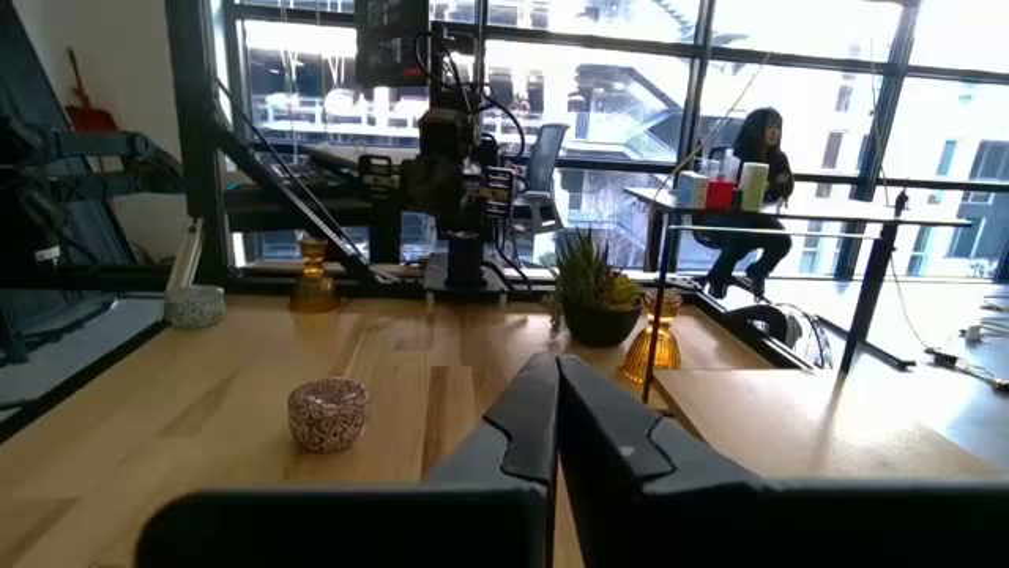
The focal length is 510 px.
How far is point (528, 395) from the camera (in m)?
0.082
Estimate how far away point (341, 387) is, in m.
0.421
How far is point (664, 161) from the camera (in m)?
3.514
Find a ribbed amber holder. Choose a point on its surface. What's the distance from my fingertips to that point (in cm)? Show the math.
Where the fingertips would meet: at (564, 372), depth ~ 10.9 cm
Ribbed amber holder: at (312, 297), depth ~ 68.0 cm
Forward = object depth - fingertip depth = 68.0 - 10.9 = 57.1 cm
Right of the fingertips ~ -28.1 cm
Down from the fingertips ~ -0.3 cm
Straight-line distance = sqrt(forward**2 + right**2 + down**2) = sqrt(57.1**2 + (-28.1)**2 + (-0.3)**2) = 63.6 cm
